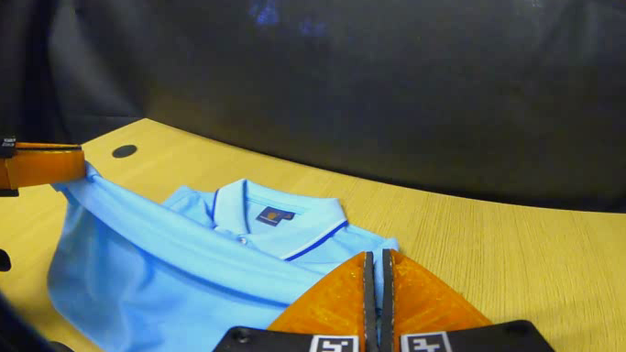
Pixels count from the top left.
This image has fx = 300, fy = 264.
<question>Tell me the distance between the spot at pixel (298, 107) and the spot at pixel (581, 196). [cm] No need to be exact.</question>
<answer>45</answer>
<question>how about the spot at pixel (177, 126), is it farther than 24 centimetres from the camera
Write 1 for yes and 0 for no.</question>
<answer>1</answer>
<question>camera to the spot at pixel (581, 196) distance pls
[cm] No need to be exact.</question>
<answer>30</answer>
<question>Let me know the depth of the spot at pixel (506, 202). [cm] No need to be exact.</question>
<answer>36</answer>
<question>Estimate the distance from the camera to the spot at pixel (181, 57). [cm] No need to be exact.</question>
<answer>43</answer>
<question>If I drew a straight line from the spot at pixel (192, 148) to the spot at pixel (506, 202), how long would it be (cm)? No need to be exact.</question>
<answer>54</answer>
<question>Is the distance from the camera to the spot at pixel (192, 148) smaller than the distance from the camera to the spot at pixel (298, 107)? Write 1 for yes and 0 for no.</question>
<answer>0</answer>
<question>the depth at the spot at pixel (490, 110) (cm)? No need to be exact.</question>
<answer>29</answer>
